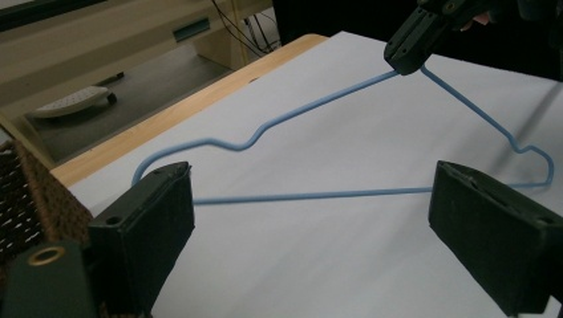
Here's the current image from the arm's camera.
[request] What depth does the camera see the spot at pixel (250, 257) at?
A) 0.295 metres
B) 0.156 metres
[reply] A
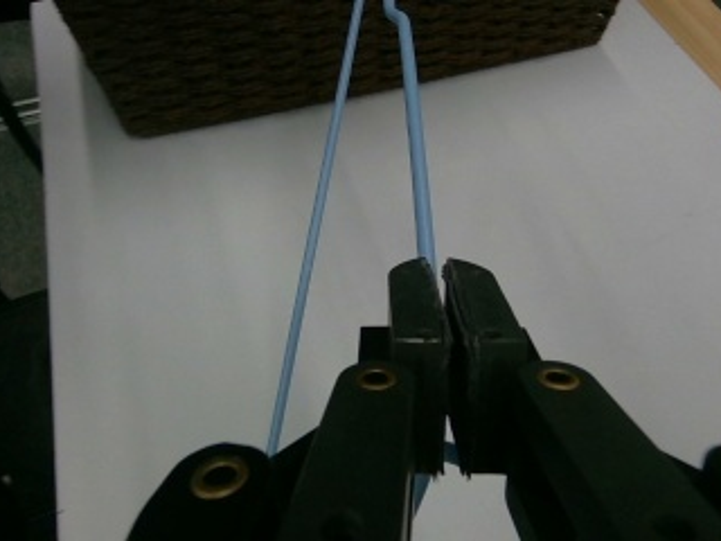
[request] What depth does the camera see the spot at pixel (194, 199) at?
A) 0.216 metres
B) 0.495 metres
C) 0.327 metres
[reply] C
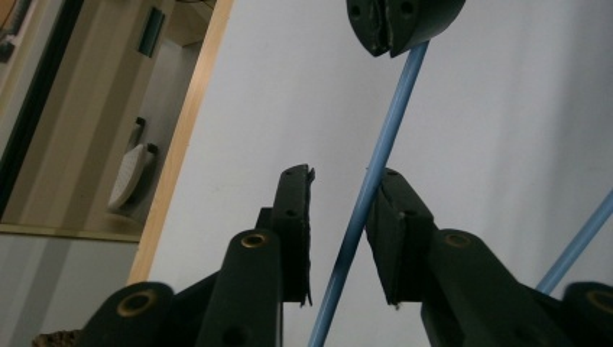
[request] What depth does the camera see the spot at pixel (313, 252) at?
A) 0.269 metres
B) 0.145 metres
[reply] A
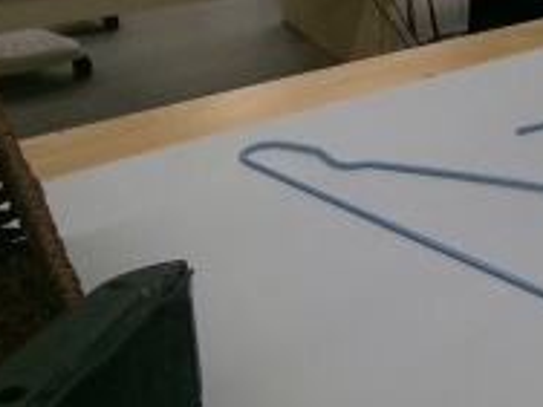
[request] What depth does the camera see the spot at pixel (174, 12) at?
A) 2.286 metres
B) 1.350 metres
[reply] A
